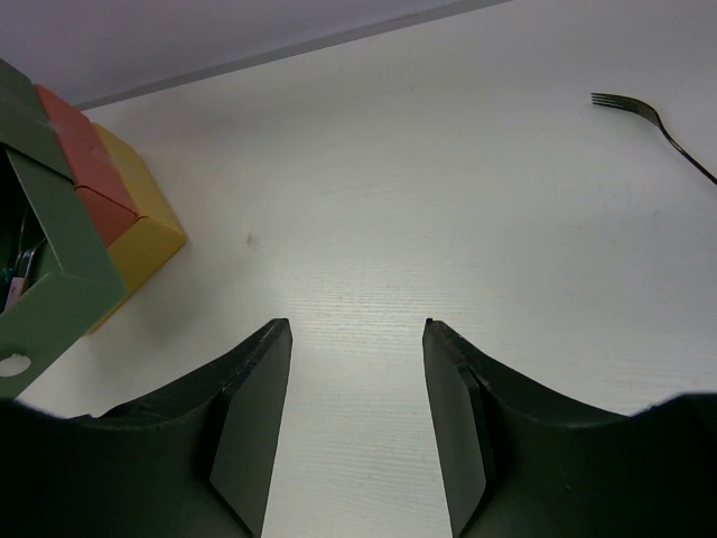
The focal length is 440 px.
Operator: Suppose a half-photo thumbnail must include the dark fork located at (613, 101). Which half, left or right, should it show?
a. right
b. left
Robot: a
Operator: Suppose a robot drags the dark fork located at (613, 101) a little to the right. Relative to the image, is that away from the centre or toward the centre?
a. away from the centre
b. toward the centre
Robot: a
